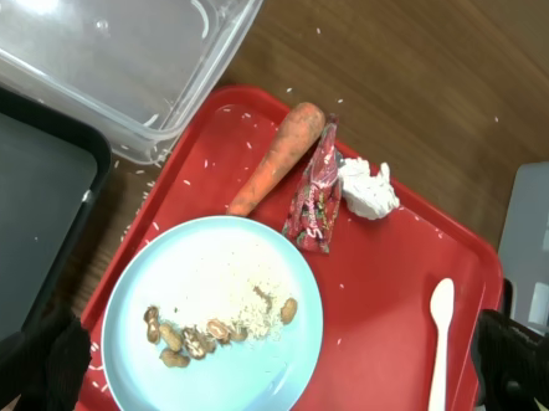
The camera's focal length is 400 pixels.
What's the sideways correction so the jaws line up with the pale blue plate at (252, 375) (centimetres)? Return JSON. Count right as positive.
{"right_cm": -2.4}
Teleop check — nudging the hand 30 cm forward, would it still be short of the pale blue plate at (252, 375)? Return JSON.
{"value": false}
